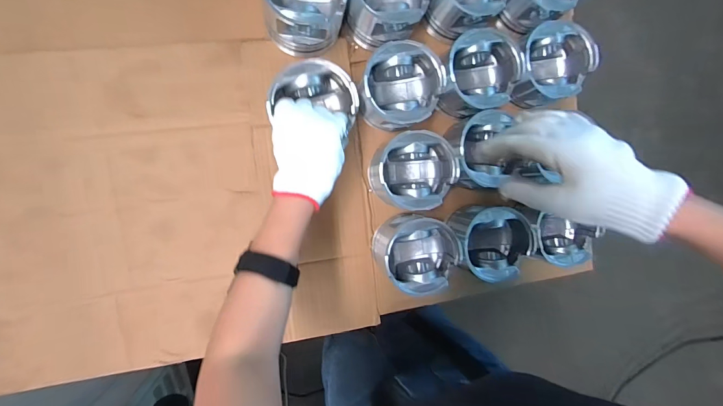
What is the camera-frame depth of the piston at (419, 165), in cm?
53.7
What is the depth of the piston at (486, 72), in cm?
53.9
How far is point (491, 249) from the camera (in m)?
0.523
